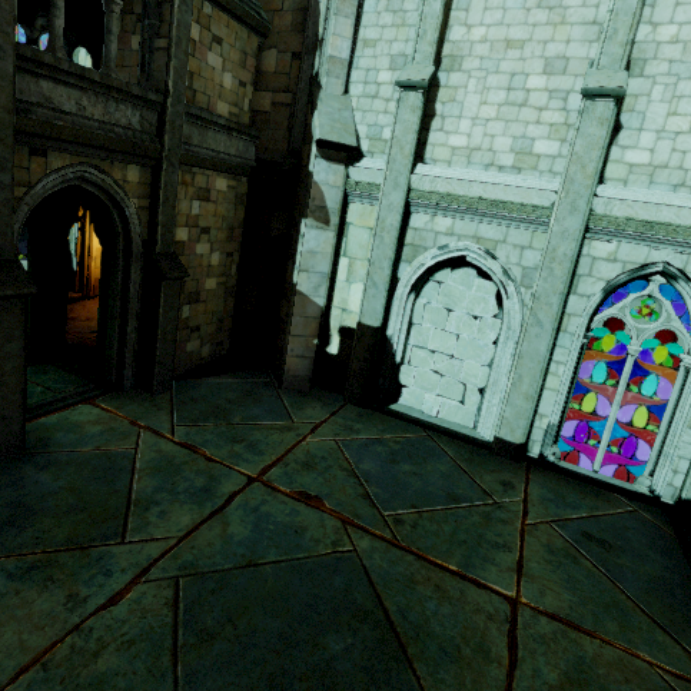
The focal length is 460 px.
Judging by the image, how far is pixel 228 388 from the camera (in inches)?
420

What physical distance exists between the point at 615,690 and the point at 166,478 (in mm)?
6162

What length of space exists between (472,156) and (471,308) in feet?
10.5

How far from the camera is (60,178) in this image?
6986 millimetres

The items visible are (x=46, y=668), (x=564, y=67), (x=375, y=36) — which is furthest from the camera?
(x=375, y=36)

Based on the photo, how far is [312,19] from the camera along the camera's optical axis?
381 inches

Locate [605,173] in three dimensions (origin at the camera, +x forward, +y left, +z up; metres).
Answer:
(8.42, -4.78, 3.19)

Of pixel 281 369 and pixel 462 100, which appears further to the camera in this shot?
pixel 281 369

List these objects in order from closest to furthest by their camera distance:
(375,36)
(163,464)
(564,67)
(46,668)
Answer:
(46,668) → (163,464) → (564,67) → (375,36)

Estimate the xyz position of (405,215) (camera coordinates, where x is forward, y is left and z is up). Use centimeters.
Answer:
(990, -130, 289)

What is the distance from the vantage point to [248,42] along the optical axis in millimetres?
9834

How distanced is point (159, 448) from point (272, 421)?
236 cm

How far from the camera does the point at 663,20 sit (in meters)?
7.72

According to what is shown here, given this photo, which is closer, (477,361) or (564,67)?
(564,67)

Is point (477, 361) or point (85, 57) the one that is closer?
point (477, 361)

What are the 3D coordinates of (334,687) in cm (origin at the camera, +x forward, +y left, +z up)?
(480, 13, -330)

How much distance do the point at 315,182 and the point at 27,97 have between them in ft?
17.6

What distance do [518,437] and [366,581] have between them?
4.95 meters

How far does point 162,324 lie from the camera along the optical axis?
920cm

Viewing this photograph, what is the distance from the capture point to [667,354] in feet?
29.4

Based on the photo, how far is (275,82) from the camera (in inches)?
420

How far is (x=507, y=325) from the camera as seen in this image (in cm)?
965

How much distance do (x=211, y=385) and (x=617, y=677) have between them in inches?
330
